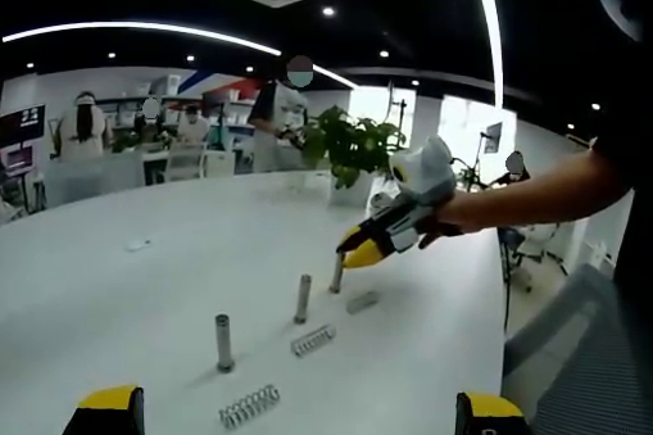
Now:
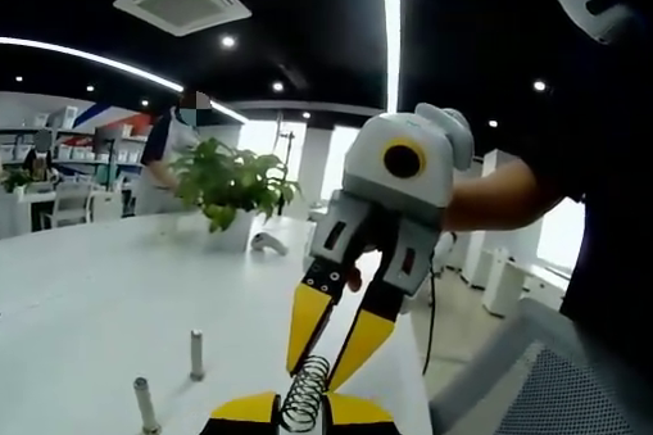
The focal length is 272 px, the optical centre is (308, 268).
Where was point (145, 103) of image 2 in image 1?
[250, 69]
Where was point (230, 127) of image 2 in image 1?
[339, 92]
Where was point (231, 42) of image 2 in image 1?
[331, 12]
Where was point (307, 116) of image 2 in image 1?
[416, 83]
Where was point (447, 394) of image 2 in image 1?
[520, 337]
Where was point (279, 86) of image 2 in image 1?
[385, 54]
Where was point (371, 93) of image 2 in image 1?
[477, 64]
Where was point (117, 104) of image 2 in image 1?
[220, 71]
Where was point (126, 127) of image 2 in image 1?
[233, 92]
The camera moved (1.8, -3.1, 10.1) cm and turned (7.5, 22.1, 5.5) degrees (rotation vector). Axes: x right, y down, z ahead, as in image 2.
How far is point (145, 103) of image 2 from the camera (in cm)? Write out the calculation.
Same point in image 1: (250, 69)
Lens distortion: too large to triangulate
Depth by eye ≈ 390.3 cm
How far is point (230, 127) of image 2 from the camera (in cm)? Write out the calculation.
Same point in image 1: (339, 92)
Lens distortion: too large to triangulate
Depth by eye ≈ 501.7 cm
